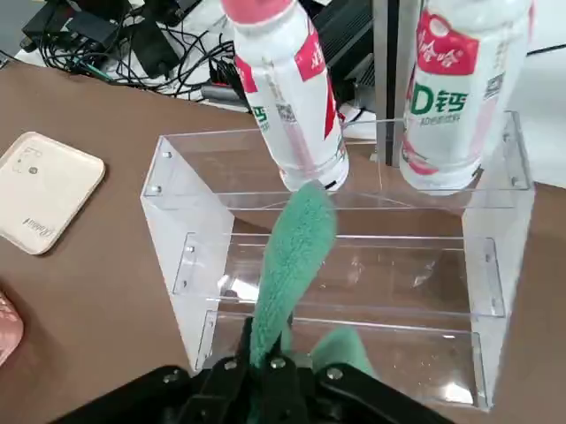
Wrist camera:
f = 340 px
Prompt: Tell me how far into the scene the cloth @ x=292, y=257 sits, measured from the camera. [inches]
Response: Its depth is about 5.7 inches.

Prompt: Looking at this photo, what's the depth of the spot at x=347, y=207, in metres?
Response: 0.323 metres or so.

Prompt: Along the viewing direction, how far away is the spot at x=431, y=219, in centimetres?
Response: Roughly 48.1 centimetres.

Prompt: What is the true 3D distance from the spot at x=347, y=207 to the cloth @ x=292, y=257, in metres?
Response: Just about 0.188 metres.

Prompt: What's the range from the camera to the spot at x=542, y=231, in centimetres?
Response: Its depth is about 43.9 centimetres.

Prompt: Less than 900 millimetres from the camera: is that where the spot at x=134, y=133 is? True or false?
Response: true

